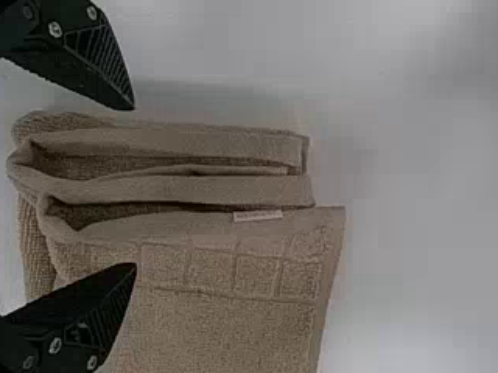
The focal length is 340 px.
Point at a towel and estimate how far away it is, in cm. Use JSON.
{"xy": [241, 330], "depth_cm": 22.5}
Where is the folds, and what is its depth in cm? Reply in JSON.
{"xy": [187, 187], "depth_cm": 19.4}
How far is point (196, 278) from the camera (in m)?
0.22
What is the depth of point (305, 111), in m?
0.23
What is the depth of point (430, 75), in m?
0.24
